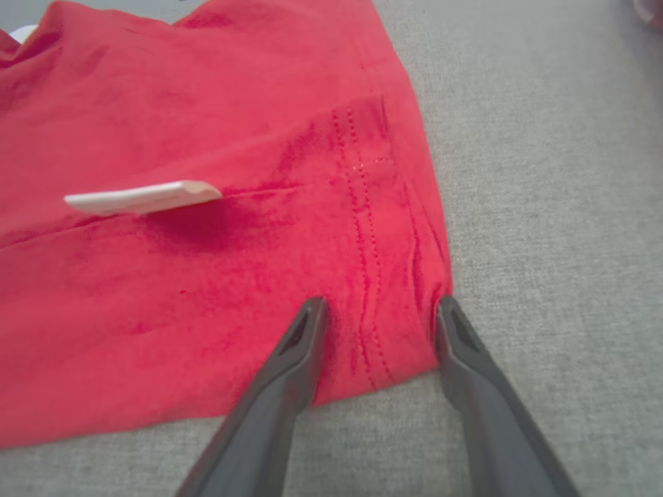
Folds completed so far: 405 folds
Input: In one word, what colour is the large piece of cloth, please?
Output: Red
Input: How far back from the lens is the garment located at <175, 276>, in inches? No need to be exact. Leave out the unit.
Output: 5
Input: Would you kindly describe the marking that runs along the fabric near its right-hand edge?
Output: Two roughly parallel lines of stitching run along the fabric there.
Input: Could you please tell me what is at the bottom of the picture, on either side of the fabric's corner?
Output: Those are the two dark fingers of a gripper.
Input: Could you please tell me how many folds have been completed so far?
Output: So far, 405 folds have been completed.
